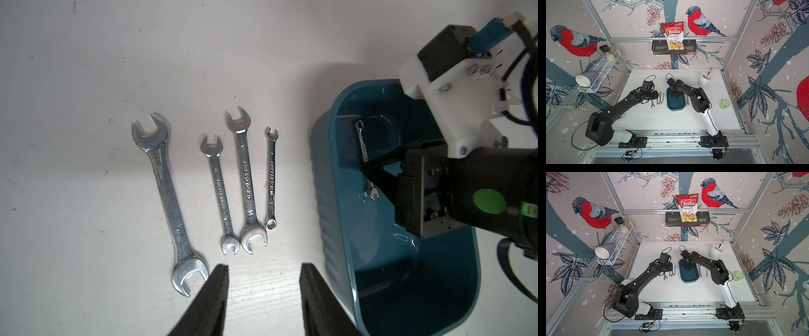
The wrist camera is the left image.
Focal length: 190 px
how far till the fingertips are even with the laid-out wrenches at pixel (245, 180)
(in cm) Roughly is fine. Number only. 12
